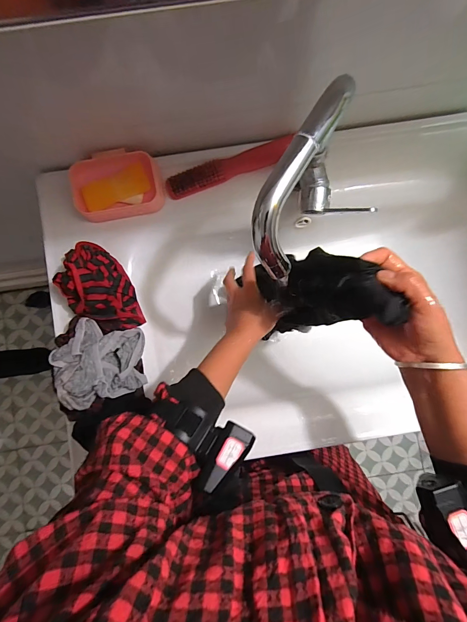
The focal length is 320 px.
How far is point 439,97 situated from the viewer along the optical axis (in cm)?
57.9

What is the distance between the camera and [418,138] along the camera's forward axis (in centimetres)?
49.0

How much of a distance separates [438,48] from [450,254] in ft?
1.125

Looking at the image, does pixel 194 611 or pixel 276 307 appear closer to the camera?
pixel 194 611

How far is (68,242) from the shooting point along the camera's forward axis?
19.60 inches

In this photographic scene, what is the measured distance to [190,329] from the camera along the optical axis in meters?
0.571

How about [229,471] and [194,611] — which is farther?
[229,471]

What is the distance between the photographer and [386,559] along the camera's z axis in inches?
8.69

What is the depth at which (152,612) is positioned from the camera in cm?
17.7

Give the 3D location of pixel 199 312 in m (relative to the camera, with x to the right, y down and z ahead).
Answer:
(-0.061, 0.003, 0.588)

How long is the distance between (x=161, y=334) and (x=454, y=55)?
2.186 ft

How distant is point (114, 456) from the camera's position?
282 mm

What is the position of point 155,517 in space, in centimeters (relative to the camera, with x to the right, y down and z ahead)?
(-6.1, 16.3, 25.3)

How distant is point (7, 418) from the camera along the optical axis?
1.221m

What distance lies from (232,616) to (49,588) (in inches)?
4.40

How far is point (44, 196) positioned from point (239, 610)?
539 mm

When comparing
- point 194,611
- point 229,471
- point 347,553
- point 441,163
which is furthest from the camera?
point 441,163

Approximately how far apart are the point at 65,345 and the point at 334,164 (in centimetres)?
50.8

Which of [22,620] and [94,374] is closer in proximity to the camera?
[22,620]

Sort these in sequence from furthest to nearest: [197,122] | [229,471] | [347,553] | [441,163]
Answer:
[197,122] → [441,163] → [229,471] → [347,553]

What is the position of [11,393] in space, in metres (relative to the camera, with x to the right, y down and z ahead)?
(-0.847, 0.314, 1.226)

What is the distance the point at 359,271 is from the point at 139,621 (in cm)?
29.0

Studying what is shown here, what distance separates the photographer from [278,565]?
0.680 feet
